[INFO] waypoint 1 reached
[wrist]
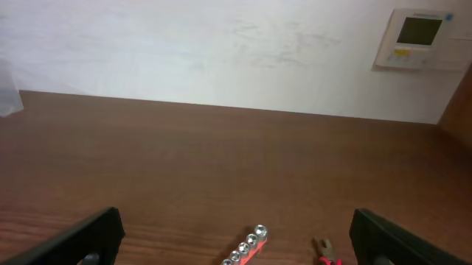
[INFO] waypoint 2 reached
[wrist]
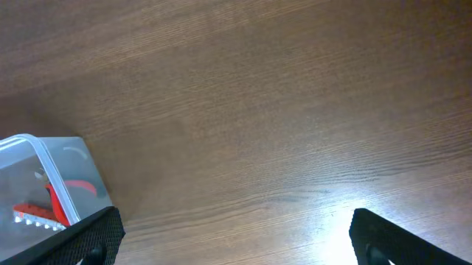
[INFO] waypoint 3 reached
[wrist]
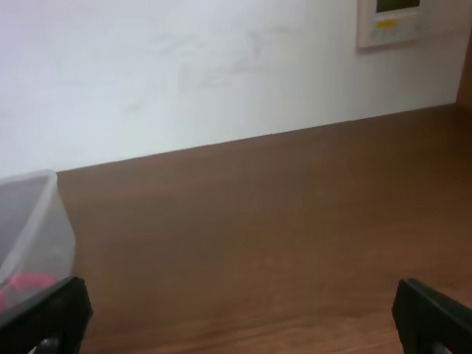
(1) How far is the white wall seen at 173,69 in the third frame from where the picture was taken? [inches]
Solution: 21.8
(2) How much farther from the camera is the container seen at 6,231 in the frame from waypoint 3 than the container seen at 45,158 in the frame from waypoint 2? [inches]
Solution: 4.5
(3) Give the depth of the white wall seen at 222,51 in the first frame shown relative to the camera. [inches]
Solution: 22.2
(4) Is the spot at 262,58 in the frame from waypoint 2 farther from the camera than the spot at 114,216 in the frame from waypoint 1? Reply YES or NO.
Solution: YES.
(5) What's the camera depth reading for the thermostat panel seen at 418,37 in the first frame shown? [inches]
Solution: 20.3
